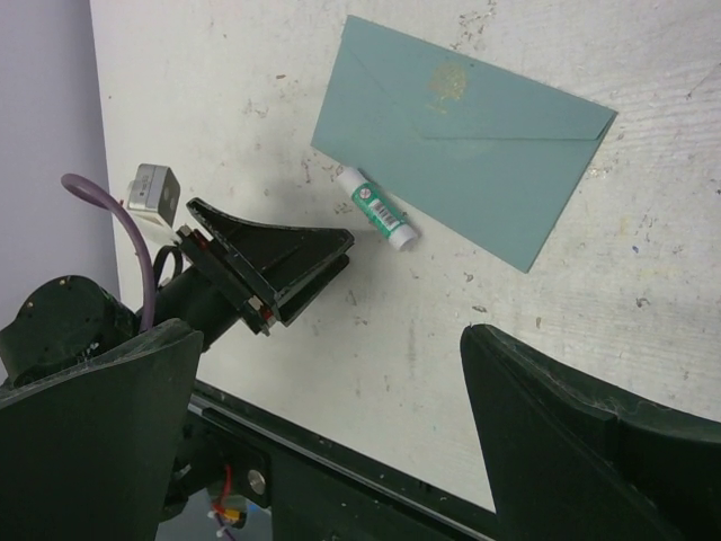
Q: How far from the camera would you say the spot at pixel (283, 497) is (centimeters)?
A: The depth is 54.0 centimeters.
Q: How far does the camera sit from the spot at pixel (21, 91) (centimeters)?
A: 64.8 centimeters, roughly.
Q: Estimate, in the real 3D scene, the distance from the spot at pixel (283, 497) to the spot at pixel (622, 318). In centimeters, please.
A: Close to 40.9 centimeters.
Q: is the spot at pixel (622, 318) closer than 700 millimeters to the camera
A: Yes.
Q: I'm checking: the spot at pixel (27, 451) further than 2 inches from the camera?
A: Yes.
